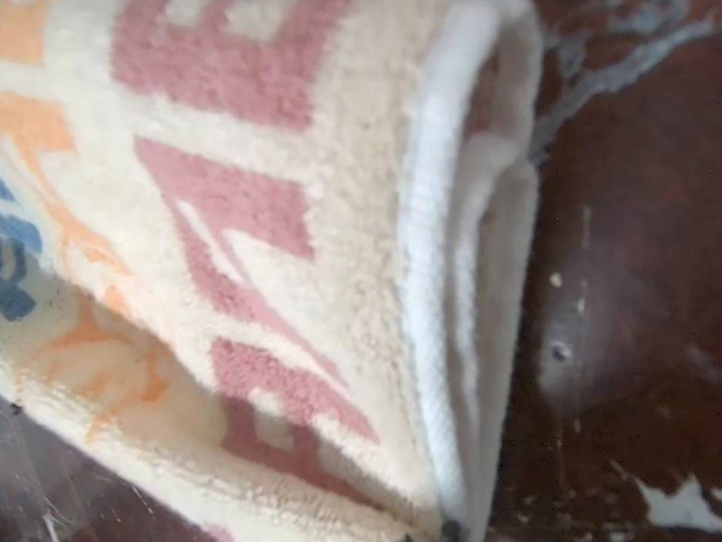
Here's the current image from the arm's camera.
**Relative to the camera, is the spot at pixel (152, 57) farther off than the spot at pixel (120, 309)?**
No

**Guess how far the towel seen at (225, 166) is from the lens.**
8.0cm

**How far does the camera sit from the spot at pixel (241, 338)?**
10.8cm

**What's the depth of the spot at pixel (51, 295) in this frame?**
16.6cm

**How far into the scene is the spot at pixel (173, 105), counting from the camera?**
8.2cm

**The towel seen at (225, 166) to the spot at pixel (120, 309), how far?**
8.2cm

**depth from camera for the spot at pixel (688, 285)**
6.5cm

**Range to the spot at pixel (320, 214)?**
7.1cm

